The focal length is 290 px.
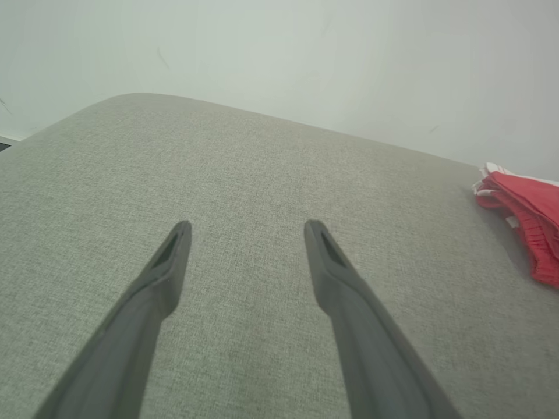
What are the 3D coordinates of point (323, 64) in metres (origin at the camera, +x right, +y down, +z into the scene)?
(0.085, -0.284, 0.573)

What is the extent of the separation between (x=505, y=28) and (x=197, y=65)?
56.5cm

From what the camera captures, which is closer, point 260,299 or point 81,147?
point 260,299

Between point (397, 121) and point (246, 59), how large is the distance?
33.7cm

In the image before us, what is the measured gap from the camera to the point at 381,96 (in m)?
0.597

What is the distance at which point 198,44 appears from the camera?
0.561 metres

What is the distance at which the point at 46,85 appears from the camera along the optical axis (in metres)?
0.619

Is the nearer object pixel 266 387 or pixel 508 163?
pixel 266 387

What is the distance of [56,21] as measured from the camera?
1.781 feet

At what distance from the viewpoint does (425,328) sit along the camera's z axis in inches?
7.63

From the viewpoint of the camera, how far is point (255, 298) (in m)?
0.184

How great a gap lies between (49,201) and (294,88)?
1.673 feet

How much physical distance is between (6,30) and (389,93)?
0.856 m

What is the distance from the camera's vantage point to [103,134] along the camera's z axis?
0.305m

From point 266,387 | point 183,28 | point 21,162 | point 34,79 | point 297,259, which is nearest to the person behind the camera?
point 266,387

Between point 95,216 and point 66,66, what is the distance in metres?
0.621

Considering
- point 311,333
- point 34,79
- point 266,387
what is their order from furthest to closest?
point 34,79, point 311,333, point 266,387

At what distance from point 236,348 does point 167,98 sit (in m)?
0.416

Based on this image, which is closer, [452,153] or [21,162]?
[21,162]

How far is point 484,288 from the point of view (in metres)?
0.231

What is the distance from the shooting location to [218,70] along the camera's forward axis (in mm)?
587

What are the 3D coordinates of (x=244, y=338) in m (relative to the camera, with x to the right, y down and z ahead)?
(-0.021, 0.078, 0.165)

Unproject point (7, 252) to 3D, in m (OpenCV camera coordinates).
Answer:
(-0.189, 0.029, 0.168)
